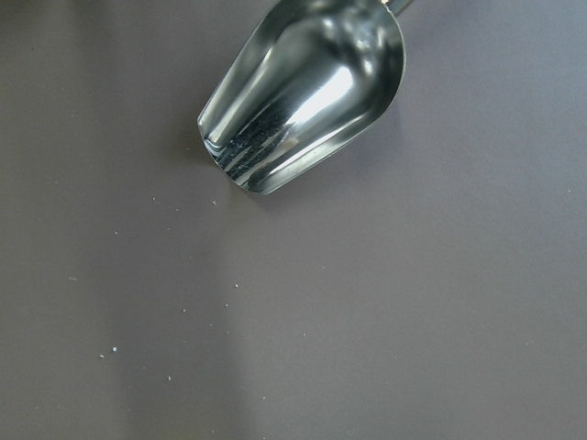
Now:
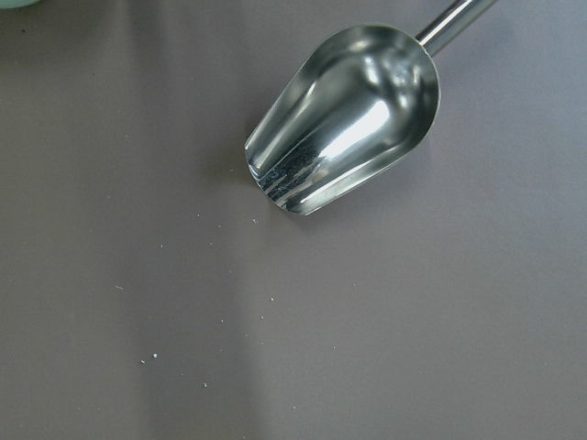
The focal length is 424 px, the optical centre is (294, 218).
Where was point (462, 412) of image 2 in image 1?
[441, 396]
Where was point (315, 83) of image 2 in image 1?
[272, 48]
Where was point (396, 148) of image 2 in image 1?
[362, 117]
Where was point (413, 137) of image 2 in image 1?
[379, 105]
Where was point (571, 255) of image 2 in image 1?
[552, 227]
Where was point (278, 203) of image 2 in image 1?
[238, 183]
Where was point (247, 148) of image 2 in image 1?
[201, 122]
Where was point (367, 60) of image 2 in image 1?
[326, 21]
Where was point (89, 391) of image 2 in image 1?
[46, 390]
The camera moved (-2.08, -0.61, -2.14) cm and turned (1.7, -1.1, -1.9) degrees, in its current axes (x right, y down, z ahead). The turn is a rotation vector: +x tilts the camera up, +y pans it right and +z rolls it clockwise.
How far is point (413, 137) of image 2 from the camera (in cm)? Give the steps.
Match in image 1: (379, 105)
Lens distortion: small
Corrected for the turn = (379, 105) rotated by (-1.7, 1.1, 1.9) degrees = (390, 121)
Shift in x = 390 - 413 = -23 px
Pixels from centre = 390 - 294 = 96 px
Depth = (focal length * move right - pixels from centre * move ahead) / shift = (424 * (-2.08) - 96 * (-2.14)) / (-23) = (-881.92 - (-205.44)) / (-23) = -676.48 / (-23) = 29.4 cm
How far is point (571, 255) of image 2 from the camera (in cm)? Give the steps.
Match in image 1: (552, 227)
Lens distortion: small
Corrected for the turn = (552, 227) rotated by (-1.7, 1.1, 1.9) degrees = (563, 249)
Shift in x = 563 - 571 = -8 px, too small to triangulate
Depth ≈ 32.5 cm
